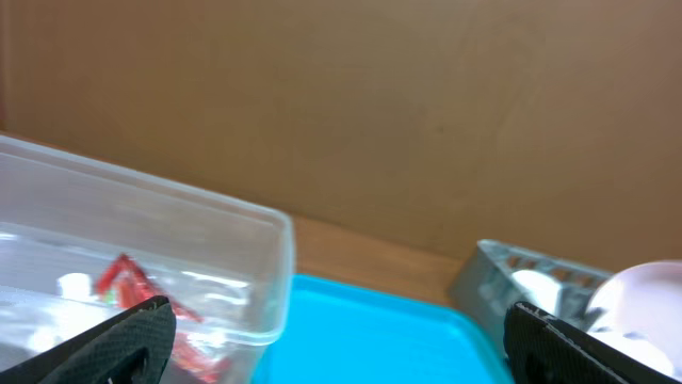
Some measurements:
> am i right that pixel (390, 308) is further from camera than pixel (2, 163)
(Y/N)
Y
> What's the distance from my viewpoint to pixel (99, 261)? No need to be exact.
37 centimetres
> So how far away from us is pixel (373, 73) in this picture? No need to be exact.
56 centimetres
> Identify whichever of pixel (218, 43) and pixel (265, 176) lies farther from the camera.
pixel (265, 176)
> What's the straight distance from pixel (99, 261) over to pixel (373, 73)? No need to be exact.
45 centimetres
